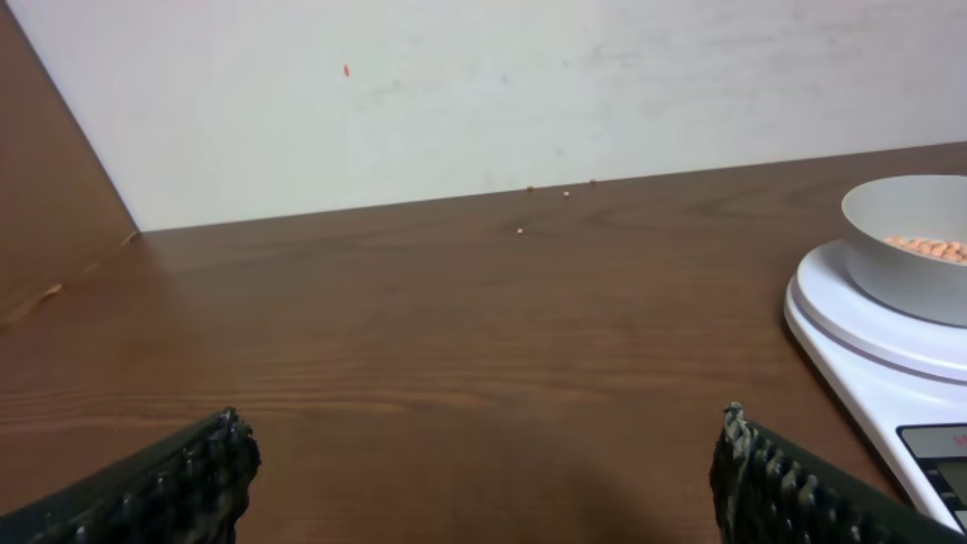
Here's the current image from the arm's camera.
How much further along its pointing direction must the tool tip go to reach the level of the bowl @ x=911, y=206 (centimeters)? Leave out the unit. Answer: 24.2
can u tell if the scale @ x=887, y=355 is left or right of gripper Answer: right
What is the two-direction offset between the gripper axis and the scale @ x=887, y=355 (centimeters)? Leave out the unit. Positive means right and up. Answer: (21.7, -8.3)
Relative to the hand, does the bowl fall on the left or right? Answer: right
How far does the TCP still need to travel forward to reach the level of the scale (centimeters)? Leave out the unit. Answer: 14.6
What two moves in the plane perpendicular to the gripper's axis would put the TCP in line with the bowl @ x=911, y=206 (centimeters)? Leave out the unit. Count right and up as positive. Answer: (28.5, -3.1)
